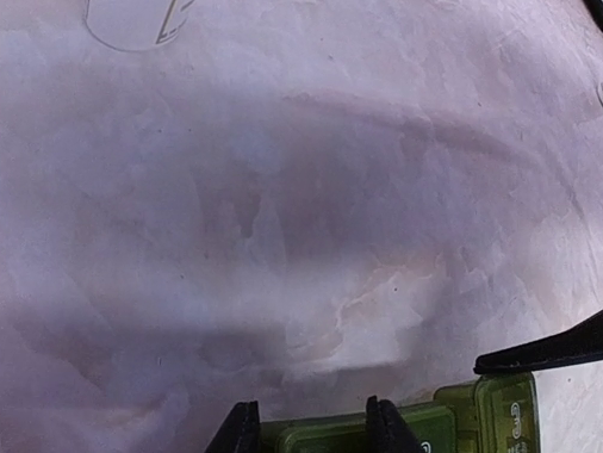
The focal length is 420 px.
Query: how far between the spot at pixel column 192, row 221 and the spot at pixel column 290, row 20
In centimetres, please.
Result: 8.8
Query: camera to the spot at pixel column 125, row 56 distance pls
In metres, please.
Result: 0.113
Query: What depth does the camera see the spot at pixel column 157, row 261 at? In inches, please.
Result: 4.2
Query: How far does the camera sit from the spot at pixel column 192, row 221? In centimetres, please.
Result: 11.3
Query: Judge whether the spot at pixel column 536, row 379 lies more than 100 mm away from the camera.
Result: Yes.
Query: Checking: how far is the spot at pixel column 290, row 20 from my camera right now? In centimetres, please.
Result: 14.8
